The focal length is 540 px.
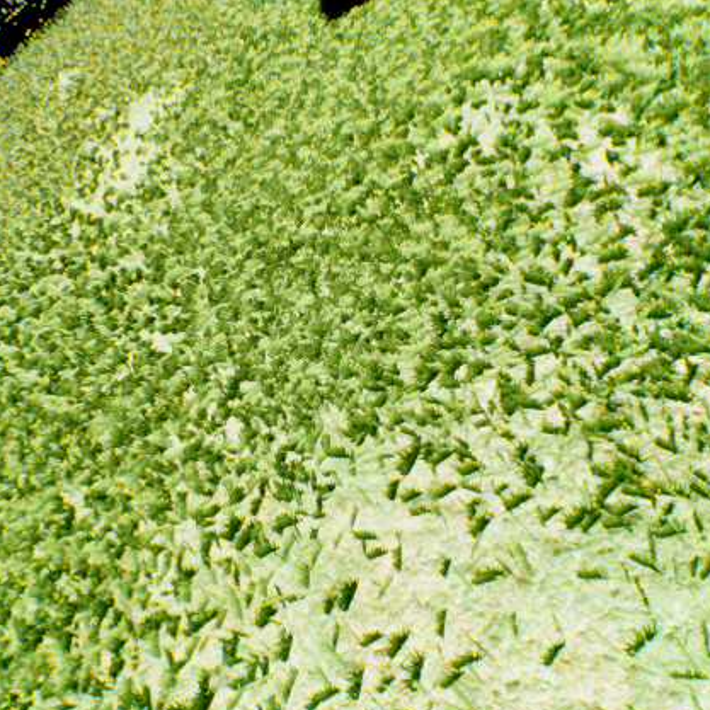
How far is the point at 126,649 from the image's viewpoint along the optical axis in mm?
2443

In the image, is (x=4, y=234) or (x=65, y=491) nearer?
(x=65, y=491)

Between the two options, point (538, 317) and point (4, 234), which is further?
point (4, 234)

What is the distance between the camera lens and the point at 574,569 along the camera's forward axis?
182 centimetres

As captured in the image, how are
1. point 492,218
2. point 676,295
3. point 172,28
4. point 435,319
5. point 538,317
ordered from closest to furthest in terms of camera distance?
point 676,295
point 538,317
point 435,319
point 492,218
point 172,28

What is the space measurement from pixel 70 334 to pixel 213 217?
1.50m

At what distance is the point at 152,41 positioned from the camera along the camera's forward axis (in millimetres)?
8582

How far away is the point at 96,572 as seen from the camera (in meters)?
2.72

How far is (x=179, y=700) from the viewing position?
220 cm

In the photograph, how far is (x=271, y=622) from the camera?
86.4 inches

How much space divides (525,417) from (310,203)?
2.18 m

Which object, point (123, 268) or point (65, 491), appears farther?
point (123, 268)

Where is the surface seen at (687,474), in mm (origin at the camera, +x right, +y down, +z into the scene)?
(1018, 362, 1814)

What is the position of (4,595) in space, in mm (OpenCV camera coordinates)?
(-1988, 1349, 2990)

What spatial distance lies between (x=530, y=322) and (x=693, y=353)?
586 millimetres

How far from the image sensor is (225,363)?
10.1 ft

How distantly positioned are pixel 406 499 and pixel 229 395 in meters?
1.22

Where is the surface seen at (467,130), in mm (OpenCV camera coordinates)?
(651, -1339, 3225)

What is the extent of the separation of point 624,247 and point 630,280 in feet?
0.71

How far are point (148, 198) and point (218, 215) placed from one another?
125 centimetres

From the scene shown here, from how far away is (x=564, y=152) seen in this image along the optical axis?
271cm

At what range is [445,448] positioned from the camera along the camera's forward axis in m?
2.19

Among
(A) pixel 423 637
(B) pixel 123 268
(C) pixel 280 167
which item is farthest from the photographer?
(B) pixel 123 268
